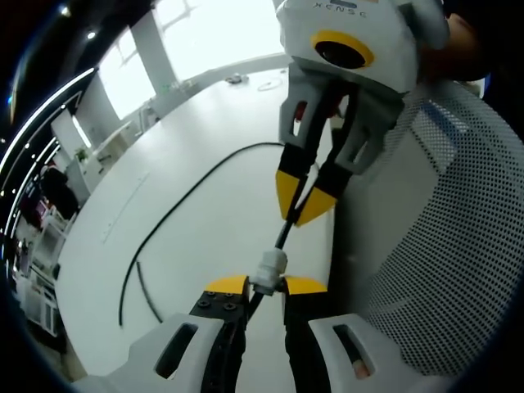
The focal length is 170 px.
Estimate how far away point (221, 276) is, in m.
0.229
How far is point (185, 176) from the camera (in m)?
0.420
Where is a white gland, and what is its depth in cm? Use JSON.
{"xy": [269, 267], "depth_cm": 10.7}
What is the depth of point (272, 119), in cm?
52.0
